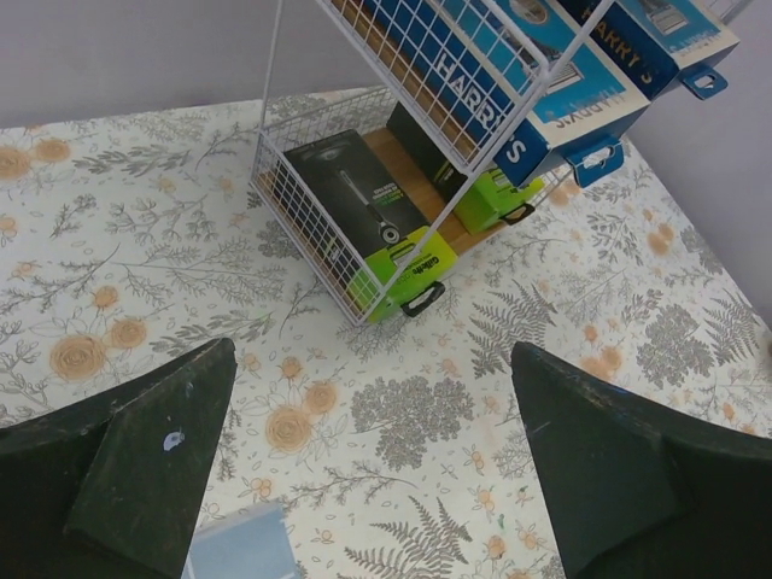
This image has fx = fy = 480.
### from the fingertips, is the blue pack at pixel (666, 42) under 0.51 m away
yes

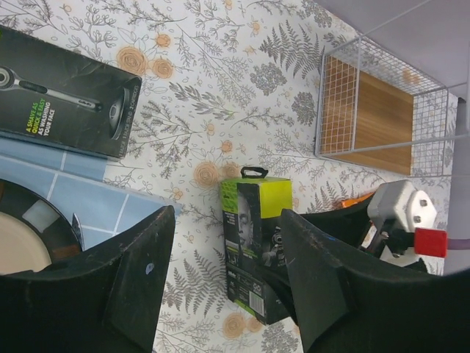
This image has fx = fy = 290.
### from the fingertips, is the box at pixel (67, 101) under 0.1 m away
no

